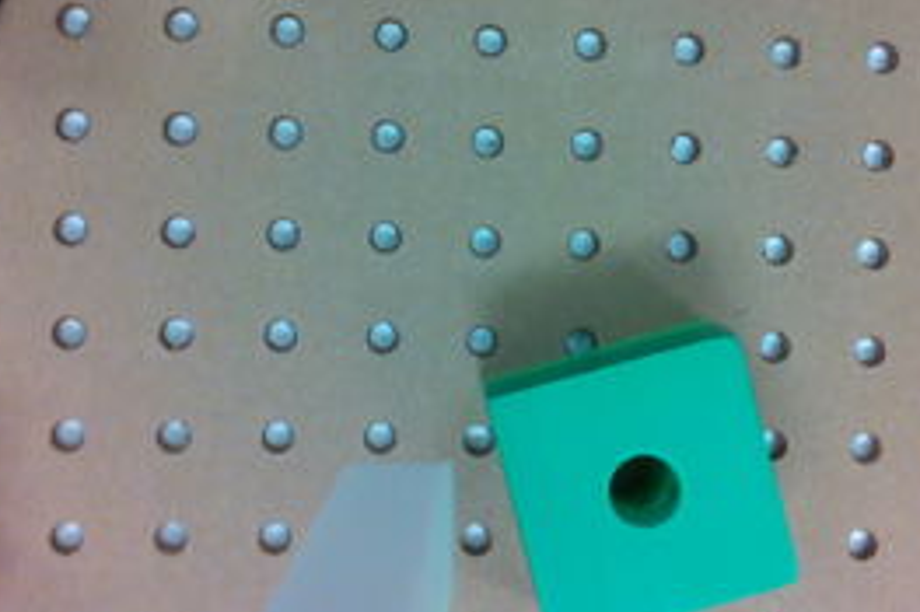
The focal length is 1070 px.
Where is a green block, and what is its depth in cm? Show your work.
Location: (641, 480)
Edges: (519, 514), (766, 448)
Size in the image = √((766 − 519)² + (514 − 448)²) = 256 px
Real size ≈ 5.9 cm
Distance = focal length × real size / size in the image = 1070 × 5.9 / 256 = 24.7 cm
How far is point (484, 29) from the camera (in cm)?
27.2
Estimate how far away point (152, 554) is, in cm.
26.8
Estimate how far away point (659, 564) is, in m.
0.247
